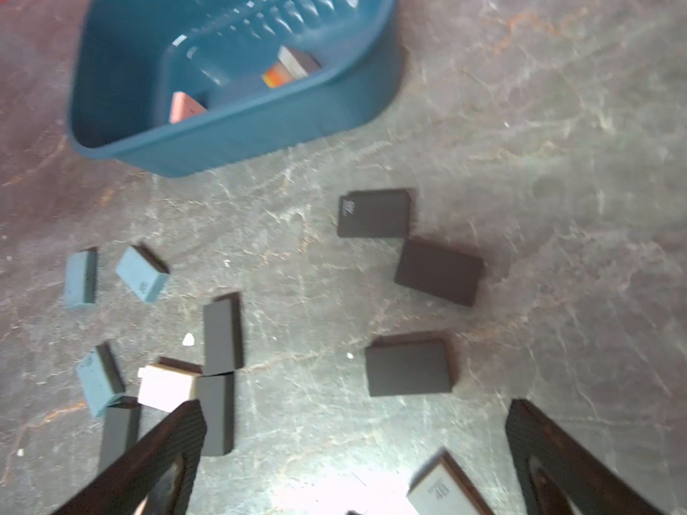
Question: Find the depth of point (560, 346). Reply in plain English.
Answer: About 15.1 cm from the camera.

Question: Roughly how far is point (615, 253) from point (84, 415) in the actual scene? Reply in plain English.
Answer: It comes to 37.9 cm.

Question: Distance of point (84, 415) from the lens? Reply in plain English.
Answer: Roughly 25.9 cm.

